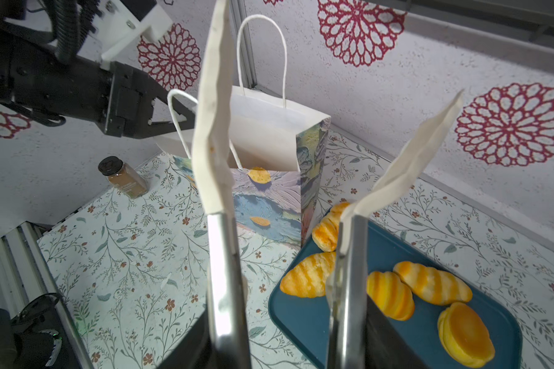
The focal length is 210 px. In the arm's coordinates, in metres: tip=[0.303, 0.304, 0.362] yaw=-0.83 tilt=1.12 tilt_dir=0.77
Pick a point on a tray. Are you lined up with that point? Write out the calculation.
Tray: pixel (300, 316)
Spot straight below the gripper: (302, 333)
Gap right in the image ~ -0.002 m
Gap up in the image ~ 0.025 m
Image right, in the arm's axes = (cos(yaw), sin(yaw)) = (cos(-0.83), sin(-0.83)) = (0.675, -0.738)
Image up, in the arm's axes = (-sin(yaw), cos(yaw)) = (0.738, 0.675)
Move = gap right * image right + gap up * image up = -0.002 * (0.675, -0.738) + 0.025 * (0.738, 0.675) = (0.017, 0.018) m
Goal = tip + move = (0.303, 0.304) + (0.017, 0.018) = (0.320, 0.322) m
Length of the move = sqrt(0.017**2 + 0.018**2) = 0.025 m
Lined up (within 0.02 m)? 0.025 >= 0.02, so no
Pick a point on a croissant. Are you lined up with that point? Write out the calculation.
Croissant: pixel (434, 285)
Spot straight below the gripper: (302, 333)
Gap right in the image ~ 0.237 m
Gap up in the image ~ 0.062 m
Image right, in the arm's axes = (cos(yaw), sin(yaw)) = (cos(-0.83), sin(-0.83)) = (0.675, -0.738)
Image up, in the arm's axes = (-sin(yaw), cos(yaw)) = (0.738, 0.675)
Move = gap right * image right + gap up * image up = 0.237 * (0.675, -0.738) + 0.062 * (0.738, 0.675) = (0.206, -0.133) m
Goal = tip + move = (0.303, 0.304) + (0.206, -0.133) = (0.509, 0.171) m
Length of the move = sqrt(0.206**2 + (-0.133)**2) = 0.245 m
Lined up (within 0.02 m)? 0.245 >= 0.02, so no
